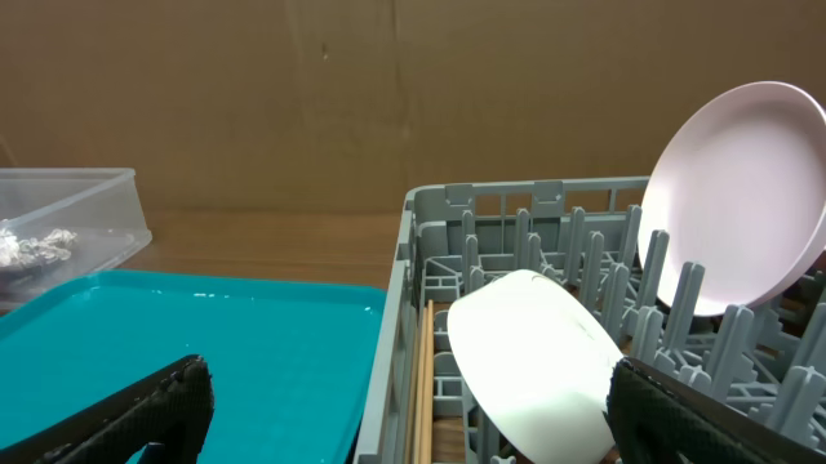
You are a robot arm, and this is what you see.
1. The grey dish rack located at (x=753, y=362), left or right of the fingertips, and how much? No need to be exact.
Probably 0.24m right.
2. What forward distance along the gripper's axis separates the fingertips from the grey dish rack located at (x=753, y=362)? No need to be exact.
About 0.16m, forward only.
